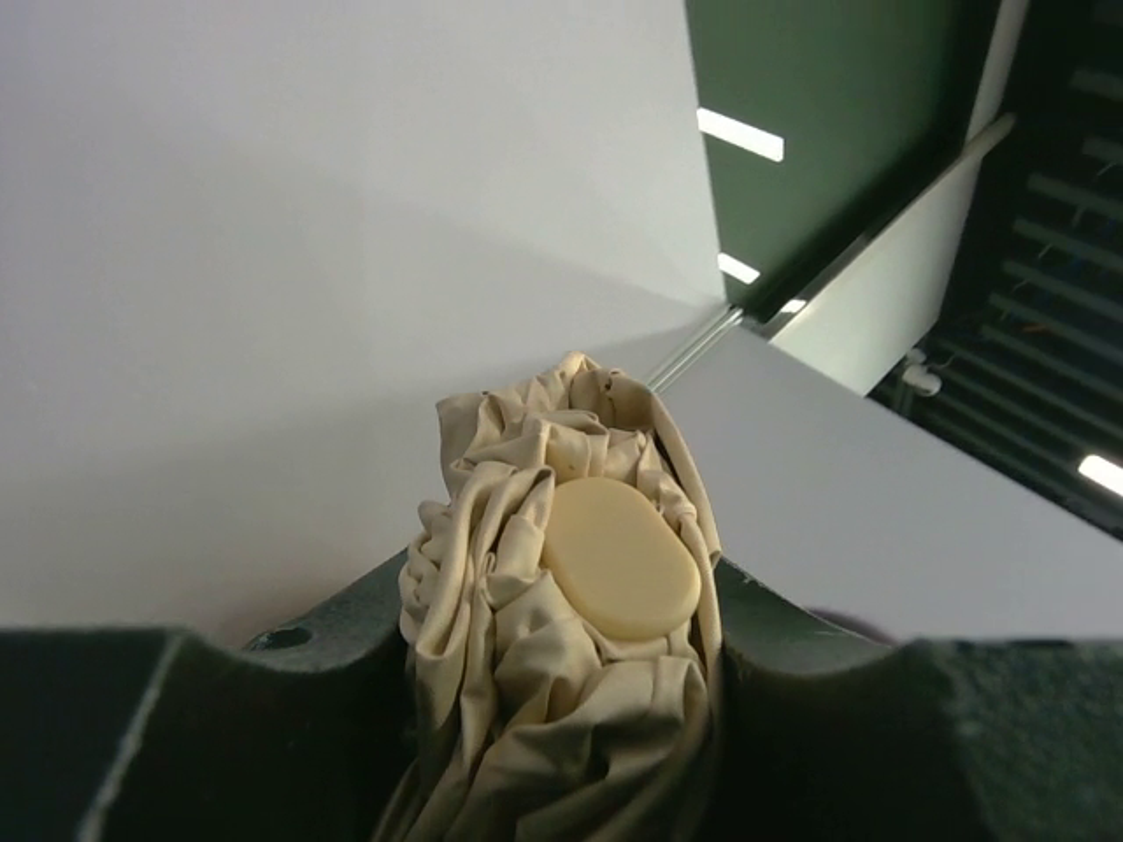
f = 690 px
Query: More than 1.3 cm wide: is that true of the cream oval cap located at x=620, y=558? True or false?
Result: True
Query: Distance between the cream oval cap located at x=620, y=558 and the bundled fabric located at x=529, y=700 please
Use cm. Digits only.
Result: 2.1
